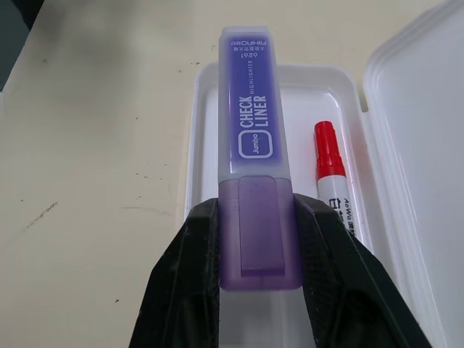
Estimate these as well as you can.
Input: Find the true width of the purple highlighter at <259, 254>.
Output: 2.5 centimeters
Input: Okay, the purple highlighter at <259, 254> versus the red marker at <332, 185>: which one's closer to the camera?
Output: the purple highlighter
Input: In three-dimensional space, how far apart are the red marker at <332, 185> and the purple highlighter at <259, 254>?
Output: 7.8 centimeters
